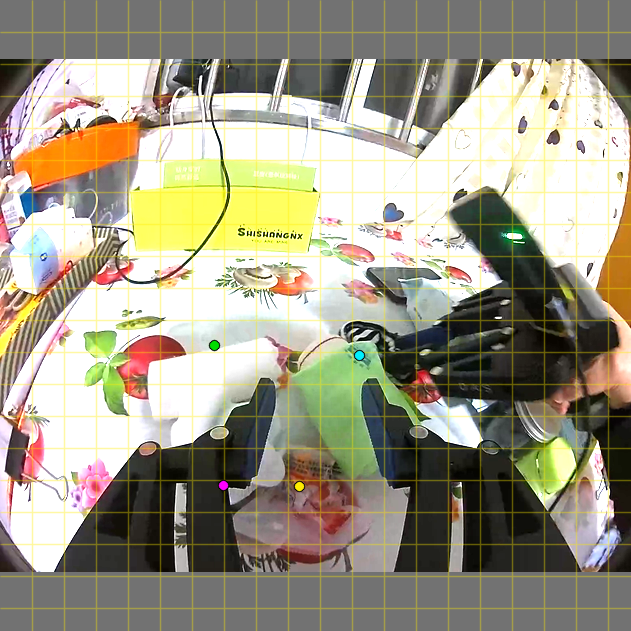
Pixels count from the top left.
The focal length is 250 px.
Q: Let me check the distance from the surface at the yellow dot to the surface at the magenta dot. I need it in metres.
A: 0.084
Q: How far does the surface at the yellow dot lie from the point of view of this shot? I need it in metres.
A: 0.120
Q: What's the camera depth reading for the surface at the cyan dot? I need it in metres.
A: 0.161
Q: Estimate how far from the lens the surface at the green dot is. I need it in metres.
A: 0.205
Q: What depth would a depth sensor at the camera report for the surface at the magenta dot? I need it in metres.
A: 0.055
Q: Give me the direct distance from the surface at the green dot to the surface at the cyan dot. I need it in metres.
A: 0.126
